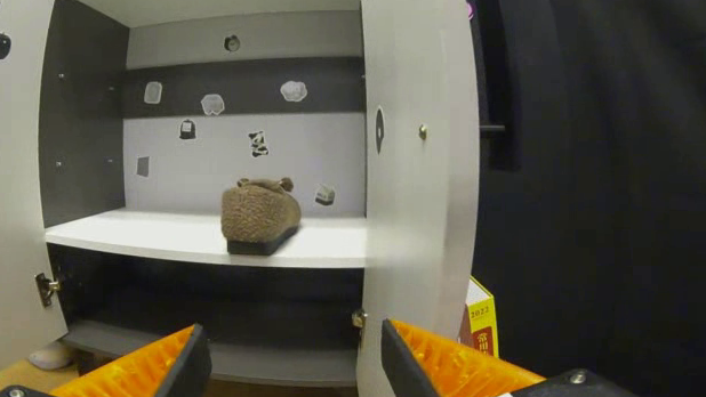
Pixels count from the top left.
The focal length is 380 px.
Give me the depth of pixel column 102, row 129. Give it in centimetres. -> 56.6 cm.
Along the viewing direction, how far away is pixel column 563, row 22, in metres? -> 0.788 m.
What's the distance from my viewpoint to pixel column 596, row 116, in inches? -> 30.6 in.
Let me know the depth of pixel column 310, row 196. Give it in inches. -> 27.8 in.
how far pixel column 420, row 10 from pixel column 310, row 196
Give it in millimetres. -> 568 mm.
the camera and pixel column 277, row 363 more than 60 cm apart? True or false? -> False.
